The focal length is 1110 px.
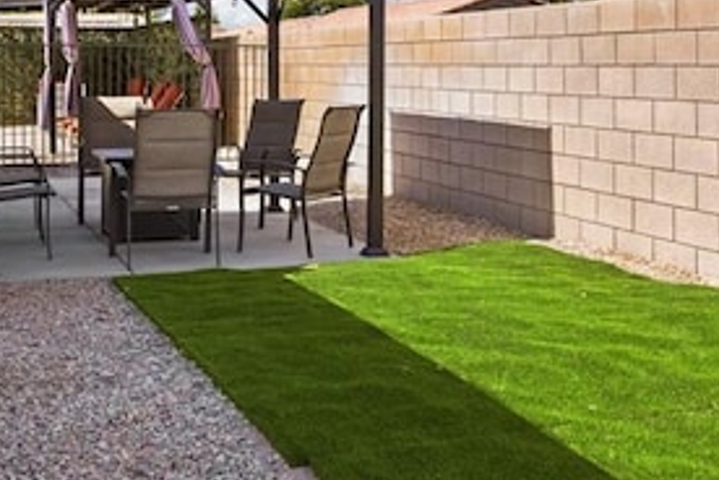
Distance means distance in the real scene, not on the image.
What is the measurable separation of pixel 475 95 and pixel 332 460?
23.9 feet

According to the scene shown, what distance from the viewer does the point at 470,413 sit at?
5.02 metres

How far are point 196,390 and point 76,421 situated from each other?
2.18 ft

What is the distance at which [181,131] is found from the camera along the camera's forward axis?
858 cm

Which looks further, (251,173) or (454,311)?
(251,173)

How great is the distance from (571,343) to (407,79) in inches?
274

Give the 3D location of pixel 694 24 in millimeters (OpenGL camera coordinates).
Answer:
(2434, 1561, -7946)

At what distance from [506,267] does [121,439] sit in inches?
176

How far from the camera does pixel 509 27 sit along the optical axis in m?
10.5

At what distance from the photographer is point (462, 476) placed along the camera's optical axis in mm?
4247

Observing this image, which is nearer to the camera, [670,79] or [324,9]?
[670,79]

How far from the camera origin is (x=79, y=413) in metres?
5.10

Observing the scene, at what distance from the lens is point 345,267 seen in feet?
28.3

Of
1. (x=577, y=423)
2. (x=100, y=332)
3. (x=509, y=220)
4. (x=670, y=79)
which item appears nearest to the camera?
(x=577, y=423)

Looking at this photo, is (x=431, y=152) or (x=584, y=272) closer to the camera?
(x=584, y=272)

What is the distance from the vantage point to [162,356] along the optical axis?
241 inches

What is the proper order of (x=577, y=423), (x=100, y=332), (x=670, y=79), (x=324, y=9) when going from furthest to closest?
(x=324, y=9) > (x=670, y=79) > (x=100, y=332) > (x=577, y=423)

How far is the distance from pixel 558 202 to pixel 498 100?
1.42 m

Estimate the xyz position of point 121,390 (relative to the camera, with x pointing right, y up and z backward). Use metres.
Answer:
(-1.15, -0.71, -5.48)

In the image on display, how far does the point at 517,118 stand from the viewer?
10.4 metres

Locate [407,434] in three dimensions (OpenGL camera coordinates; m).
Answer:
(0.20, -0.80, -4.72)

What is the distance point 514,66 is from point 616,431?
616 cm

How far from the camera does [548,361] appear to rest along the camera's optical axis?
5910 mm
